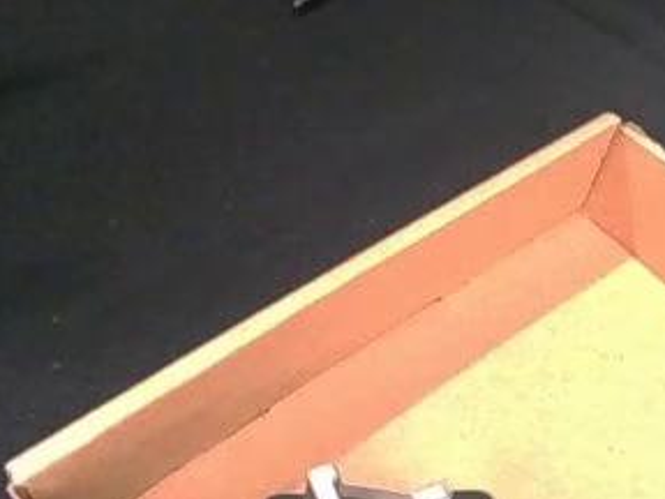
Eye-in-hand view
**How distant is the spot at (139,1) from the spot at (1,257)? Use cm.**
13.1 centimetres

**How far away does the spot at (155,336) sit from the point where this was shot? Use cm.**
25.7 centimetres

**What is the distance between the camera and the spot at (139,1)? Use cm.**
34.9 centimetres

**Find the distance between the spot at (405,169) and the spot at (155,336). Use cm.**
10.6 centimetres

